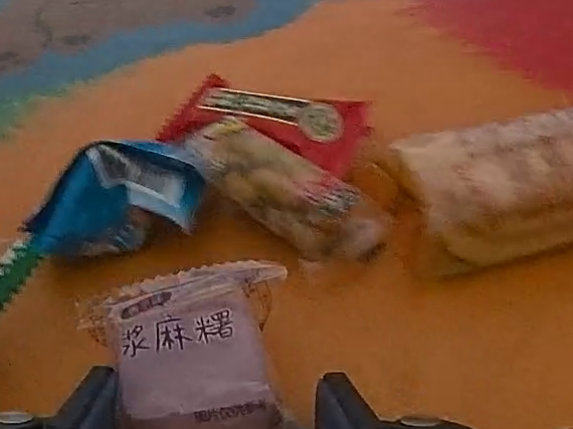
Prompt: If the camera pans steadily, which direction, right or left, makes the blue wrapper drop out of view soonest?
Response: Right.

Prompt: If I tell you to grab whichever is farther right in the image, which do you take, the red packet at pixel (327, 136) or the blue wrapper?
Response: The red packet.

